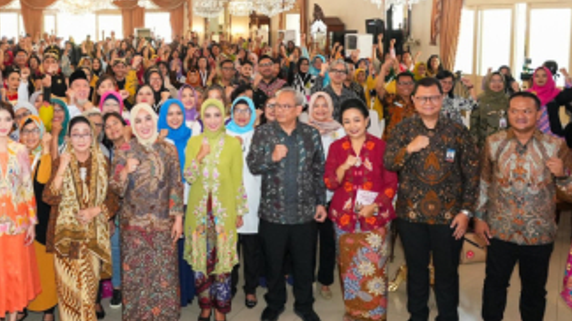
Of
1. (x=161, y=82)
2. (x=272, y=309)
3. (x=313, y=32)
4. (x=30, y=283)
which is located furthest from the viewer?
(x=313, y=32)

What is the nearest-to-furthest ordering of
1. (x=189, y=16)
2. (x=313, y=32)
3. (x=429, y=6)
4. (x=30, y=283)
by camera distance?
(x=30, y=283) → (x=429, y=6) → (x=313, y=32) → (x=189, y=16)

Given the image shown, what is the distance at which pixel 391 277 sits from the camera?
5.09 metres

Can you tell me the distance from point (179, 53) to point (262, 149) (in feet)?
24.1

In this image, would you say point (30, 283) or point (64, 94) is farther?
point (64, 94)

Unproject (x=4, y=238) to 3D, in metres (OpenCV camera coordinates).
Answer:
(-1.63, 0.46, 3.30)

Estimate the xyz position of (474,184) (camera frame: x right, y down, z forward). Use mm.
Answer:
(1071, 133, 3754)

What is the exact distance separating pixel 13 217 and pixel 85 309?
756mm

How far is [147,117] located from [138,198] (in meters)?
0.50

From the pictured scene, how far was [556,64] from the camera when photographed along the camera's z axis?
916 centimetres

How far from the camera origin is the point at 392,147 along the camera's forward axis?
3794mm

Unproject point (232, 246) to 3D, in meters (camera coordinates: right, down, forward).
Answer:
(-0.36, 0.55, 3.87)

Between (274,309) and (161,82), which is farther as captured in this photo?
(161,82)

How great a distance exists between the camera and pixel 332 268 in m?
4.65

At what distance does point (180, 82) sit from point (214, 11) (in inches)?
294

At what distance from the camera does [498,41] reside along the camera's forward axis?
35.3 ft

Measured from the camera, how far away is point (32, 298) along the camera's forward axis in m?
3.56

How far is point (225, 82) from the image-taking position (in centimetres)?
687

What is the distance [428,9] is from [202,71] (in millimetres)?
5539

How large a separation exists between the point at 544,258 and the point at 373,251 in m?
0.93

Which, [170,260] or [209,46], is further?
[209,46]

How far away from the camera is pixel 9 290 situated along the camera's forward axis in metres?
3.38

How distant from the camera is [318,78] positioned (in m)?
7.51
